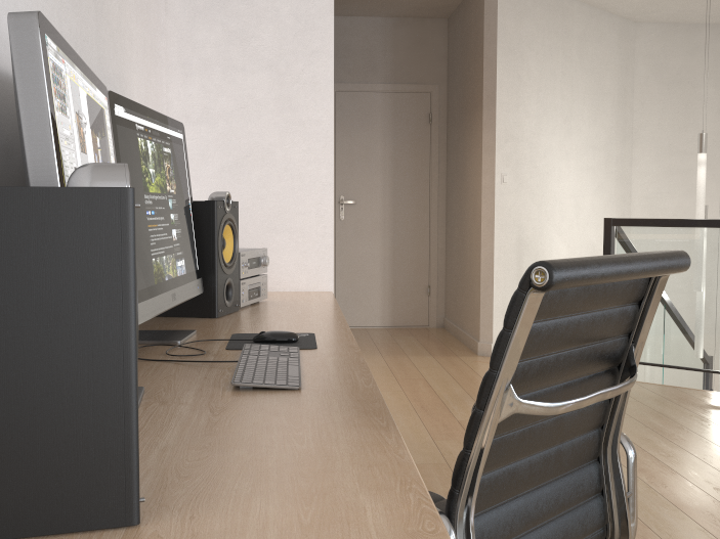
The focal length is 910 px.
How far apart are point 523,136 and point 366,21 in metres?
2.00

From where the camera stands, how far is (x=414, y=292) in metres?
8.01

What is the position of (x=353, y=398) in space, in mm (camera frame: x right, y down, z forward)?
(-10, 209, 1472)

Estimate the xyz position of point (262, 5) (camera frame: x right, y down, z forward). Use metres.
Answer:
(-0.35, -0.95, 3.27)

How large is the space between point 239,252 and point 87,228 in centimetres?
190

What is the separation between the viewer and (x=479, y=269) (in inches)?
257

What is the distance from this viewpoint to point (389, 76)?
787 centimetres

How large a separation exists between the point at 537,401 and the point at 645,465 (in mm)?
2754

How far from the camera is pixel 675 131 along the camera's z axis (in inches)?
319

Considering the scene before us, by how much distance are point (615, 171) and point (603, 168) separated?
222mm

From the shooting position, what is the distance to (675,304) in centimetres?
541

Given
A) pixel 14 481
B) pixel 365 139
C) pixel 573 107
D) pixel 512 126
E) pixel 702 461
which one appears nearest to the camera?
pixel 14 481

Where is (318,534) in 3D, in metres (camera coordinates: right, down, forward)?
(-0.04, 0.25, 0.86)

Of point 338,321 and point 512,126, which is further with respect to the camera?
point 512,126

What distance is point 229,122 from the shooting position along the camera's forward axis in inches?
129

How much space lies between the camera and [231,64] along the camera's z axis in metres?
3.28

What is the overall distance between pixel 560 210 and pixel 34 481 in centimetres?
660

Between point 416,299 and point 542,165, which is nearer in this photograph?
point 542,165

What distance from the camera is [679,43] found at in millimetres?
8041

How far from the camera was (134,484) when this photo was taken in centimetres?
87

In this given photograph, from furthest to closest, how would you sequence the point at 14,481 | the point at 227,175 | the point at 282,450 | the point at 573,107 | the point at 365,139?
1. the point at 365,139
2. the point at 573,107
3. the point at 227,175
4. the point at 282,450
5. the point at 14,481

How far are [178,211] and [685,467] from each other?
2475 mm

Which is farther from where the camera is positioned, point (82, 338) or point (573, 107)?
point (573, 107)
